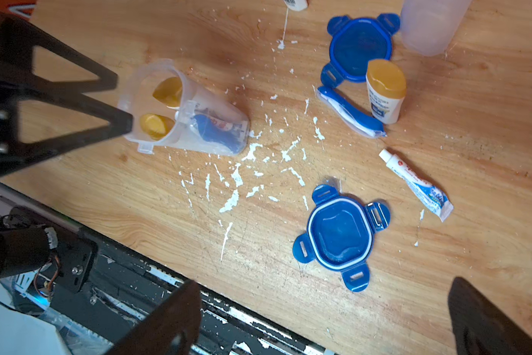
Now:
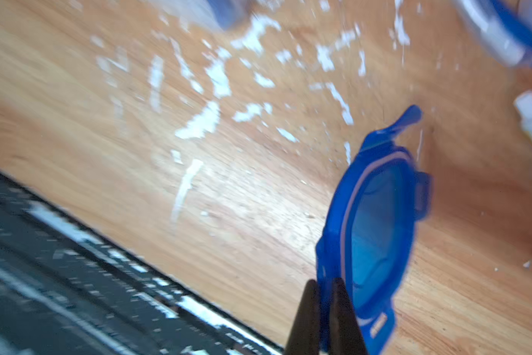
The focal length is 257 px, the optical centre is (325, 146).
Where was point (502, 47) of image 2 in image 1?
[365, 131]
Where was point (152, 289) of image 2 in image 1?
[213, 306]
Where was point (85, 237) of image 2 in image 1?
[176, 280]
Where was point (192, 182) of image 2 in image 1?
[229, 235]
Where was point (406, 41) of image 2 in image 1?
[322, 138]
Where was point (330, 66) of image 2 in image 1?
[289, 159]
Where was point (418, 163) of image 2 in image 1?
hidden
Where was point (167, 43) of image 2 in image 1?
[212, 166]
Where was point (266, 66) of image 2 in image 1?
[258, 166]
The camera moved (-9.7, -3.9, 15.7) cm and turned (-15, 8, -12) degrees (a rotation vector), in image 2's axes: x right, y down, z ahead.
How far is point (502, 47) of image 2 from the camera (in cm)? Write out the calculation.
Same point in image 1: (365, 131)
Lens distortion: small, but non-square pixels can throw off triangulation
Depth ≈ 16.6 cm
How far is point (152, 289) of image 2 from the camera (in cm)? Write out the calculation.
Same point in image 1: (213, 306)
Lens distortion: small, but non-square pixels can throw off triangulation
Depth ≈ 20.6 cm
